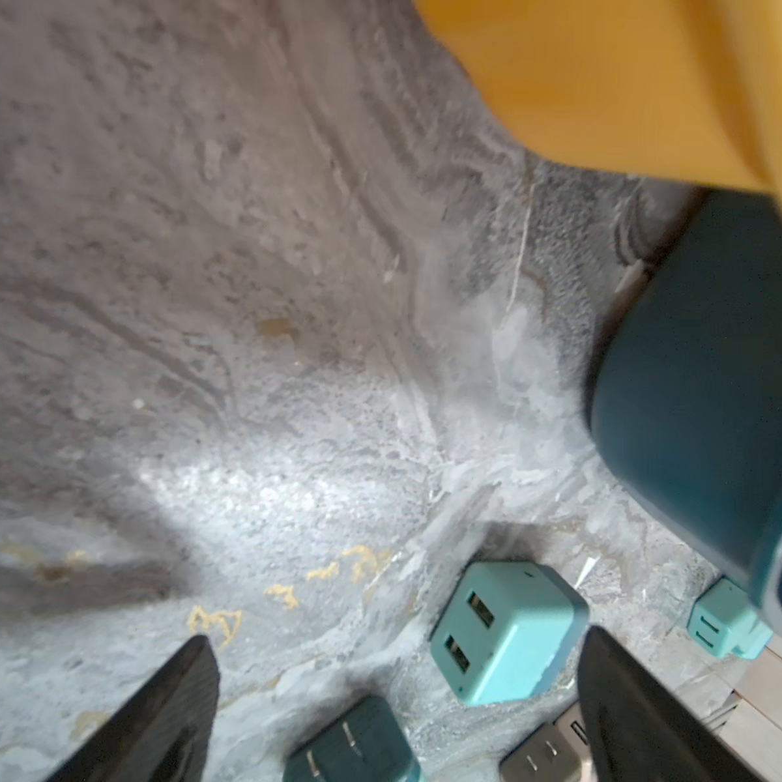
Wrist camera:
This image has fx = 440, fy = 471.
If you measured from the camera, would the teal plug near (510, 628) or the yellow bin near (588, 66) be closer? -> the yellow bin
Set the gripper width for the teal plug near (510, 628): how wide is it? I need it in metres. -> approximately 0.049 m
